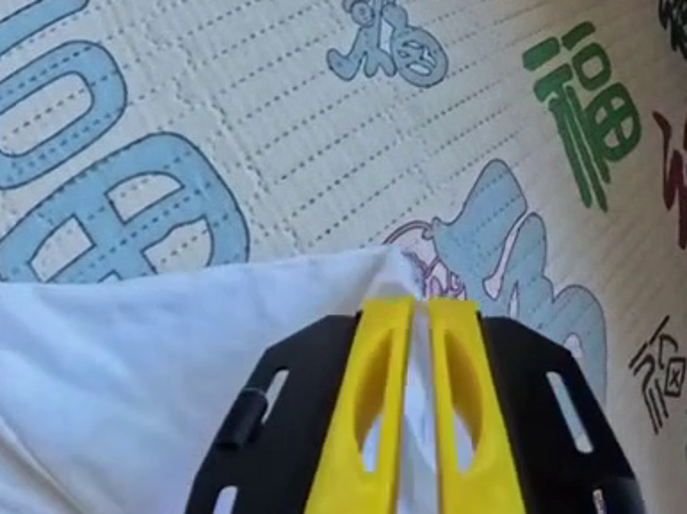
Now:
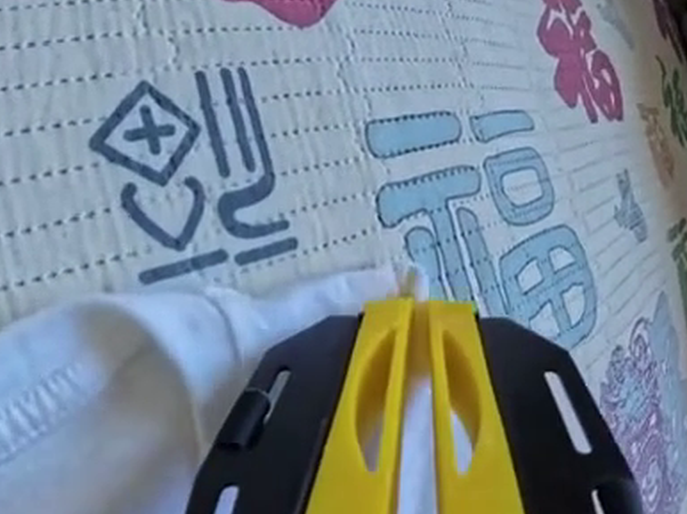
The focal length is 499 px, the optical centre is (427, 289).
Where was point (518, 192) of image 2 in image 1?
[33, 130]
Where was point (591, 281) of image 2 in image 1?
[238, 205]
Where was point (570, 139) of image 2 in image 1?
out of view
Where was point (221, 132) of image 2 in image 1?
out of view
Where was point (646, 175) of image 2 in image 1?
out of view
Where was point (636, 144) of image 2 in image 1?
out of view
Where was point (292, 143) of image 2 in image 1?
out of view
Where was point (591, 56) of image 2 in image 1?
out of view
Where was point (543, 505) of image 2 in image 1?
on the gripper
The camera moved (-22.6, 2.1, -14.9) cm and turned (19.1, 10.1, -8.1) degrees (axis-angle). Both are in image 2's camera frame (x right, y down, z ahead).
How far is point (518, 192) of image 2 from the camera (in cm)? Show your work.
Same point in image 1: (33, 130)
Lens distortion: too large to triangulate
Estimated depth ≈ 28.9 cm
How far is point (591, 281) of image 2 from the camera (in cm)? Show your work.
Same point in image 1: (238, 205)
Lens distortion: too large to triangulate
Estimated depth ≈ 33.4 cm
